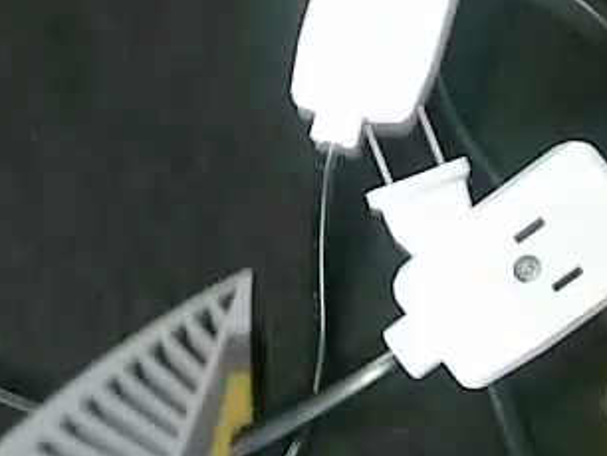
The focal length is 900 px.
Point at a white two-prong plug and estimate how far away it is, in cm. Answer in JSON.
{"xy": [508, 272], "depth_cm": 18.7}
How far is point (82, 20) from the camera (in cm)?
24.1
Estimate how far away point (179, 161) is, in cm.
22.6
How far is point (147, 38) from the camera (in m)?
0.237
